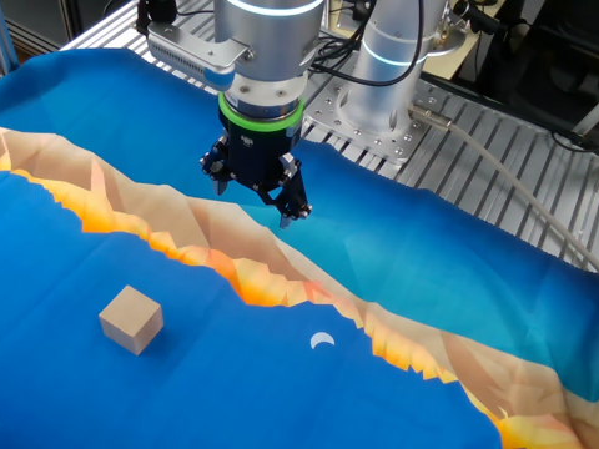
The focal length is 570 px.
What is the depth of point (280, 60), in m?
0.501
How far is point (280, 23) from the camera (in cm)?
48.0
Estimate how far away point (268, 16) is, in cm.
46.6
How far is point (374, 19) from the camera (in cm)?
99.0
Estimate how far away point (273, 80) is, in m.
0.518
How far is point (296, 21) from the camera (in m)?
0.478
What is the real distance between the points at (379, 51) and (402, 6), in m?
0.096
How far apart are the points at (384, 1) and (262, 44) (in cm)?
54.8
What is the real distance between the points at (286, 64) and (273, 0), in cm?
6.6
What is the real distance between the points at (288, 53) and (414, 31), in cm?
54.4
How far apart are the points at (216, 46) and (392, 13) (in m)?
0.521
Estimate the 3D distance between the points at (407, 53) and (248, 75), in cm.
56.7
